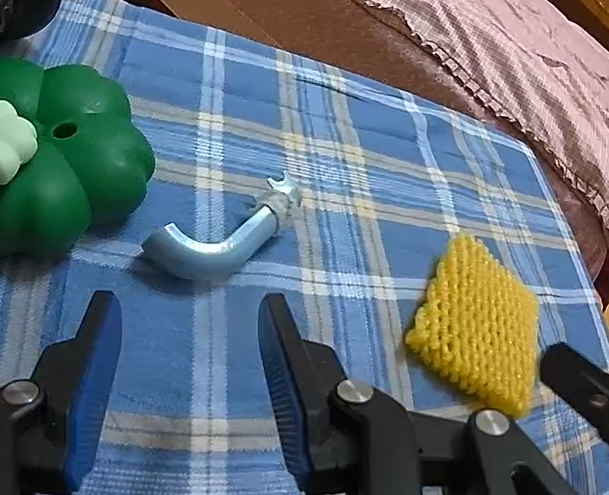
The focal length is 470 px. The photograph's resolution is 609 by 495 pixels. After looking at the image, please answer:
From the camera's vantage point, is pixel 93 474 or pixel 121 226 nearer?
pixel 93 474

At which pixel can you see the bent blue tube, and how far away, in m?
(202, 255), 0.166 m

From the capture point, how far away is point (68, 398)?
74mm

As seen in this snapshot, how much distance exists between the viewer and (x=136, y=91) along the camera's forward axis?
0.211 m

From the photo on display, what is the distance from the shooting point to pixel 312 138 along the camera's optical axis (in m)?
0.255

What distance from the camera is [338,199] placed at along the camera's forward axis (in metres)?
0.240

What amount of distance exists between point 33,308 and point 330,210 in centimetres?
14.6

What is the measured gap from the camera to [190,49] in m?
0.249

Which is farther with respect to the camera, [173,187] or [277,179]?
[277,179]

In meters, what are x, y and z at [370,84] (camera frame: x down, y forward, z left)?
(-0.116, 0.322, -0.051)

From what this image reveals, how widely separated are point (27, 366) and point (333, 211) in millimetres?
157

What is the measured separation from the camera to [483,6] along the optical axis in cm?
94.3

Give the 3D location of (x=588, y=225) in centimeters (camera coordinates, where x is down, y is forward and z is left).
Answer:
(-1.7, 67.9, -48.6)

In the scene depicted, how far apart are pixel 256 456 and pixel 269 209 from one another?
0.324 feet

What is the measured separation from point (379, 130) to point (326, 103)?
4.0cm

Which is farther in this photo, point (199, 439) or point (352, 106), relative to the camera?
point (352, 106)

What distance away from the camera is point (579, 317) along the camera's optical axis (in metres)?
0.301

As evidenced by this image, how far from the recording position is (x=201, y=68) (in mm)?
245
